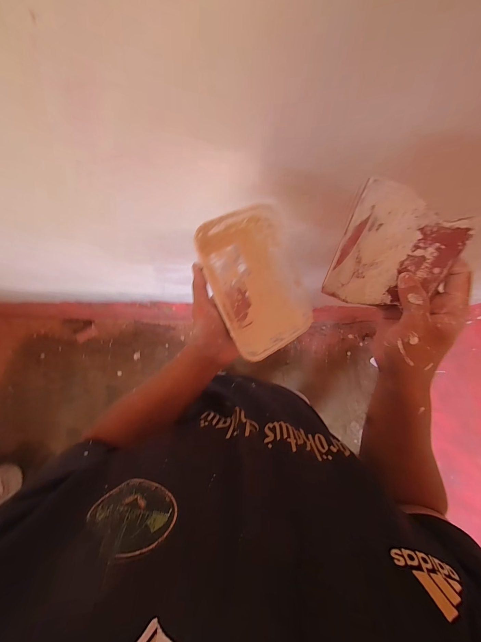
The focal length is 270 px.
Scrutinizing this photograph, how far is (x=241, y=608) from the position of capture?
1.146 ft

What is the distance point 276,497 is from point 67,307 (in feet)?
4.604

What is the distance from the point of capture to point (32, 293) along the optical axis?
1532 millimetres

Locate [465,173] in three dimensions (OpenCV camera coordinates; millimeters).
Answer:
(903, -594, 1077)

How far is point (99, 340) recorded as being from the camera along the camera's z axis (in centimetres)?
145.1

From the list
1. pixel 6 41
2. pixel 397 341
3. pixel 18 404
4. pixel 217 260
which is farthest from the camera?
pixel 18 404

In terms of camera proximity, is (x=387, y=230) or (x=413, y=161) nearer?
(x=387, y=230)

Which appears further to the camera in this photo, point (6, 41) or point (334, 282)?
point (6, 41)

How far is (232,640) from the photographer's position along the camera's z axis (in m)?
0.331

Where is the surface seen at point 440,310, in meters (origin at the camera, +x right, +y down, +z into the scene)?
(0.199, -0.010, 0.267)

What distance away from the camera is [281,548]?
1.248 ft

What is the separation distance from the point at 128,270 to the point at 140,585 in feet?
5.668

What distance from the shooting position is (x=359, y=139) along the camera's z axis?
1.302 m

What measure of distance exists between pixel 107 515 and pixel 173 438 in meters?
0.226

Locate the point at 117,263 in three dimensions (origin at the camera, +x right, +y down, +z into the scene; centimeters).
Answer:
(-80.2, -37.0, 174.1)

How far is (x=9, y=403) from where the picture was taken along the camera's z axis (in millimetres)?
1321

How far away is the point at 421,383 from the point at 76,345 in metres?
1.578

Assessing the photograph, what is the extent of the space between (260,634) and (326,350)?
1288mm

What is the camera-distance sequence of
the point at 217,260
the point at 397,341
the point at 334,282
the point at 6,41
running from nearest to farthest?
the point at 397,341, the point at 334,282, the point at 217,260, the point at 6,41

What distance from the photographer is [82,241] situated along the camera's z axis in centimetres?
156.2

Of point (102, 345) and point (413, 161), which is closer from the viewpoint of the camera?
point (413, 161)

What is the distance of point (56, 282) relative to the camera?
159.9 cm

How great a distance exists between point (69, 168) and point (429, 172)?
64.69 inches
